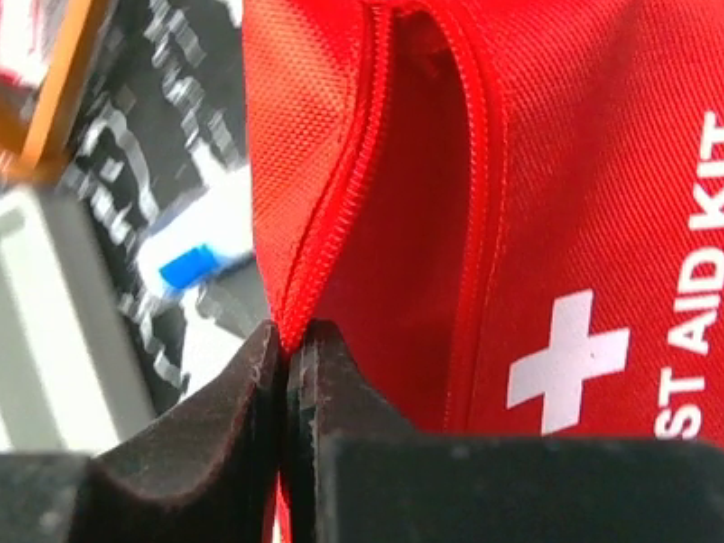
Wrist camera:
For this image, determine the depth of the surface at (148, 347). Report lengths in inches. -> 14.0 inches
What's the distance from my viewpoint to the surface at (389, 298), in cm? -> 15.4 centimetres
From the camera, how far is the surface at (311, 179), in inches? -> 4.9 inches
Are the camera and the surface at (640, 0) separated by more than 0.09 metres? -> yes
